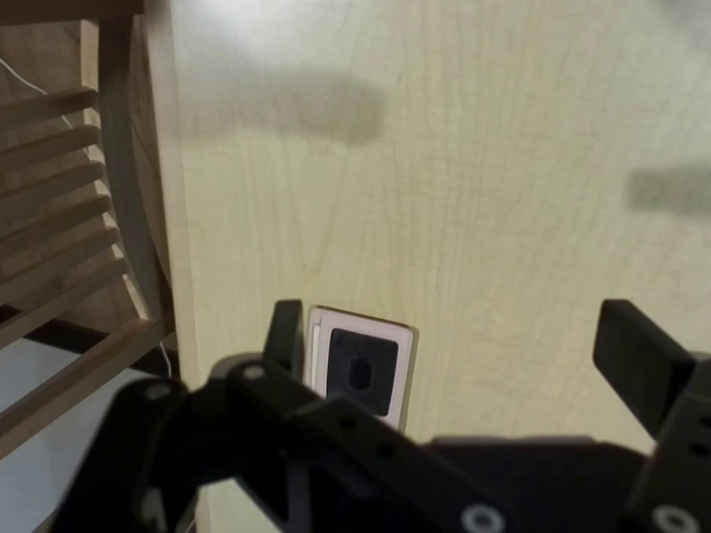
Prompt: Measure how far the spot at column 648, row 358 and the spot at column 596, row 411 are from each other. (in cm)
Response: 28.1 centimetres

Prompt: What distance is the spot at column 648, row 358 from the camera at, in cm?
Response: 13.5 centimetres

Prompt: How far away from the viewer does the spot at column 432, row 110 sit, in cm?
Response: 32.0 centimetres

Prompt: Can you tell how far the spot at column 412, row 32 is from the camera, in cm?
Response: 30.4 centimetres

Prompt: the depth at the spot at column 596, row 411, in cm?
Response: 38.5 centimetres

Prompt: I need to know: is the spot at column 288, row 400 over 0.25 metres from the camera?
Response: no

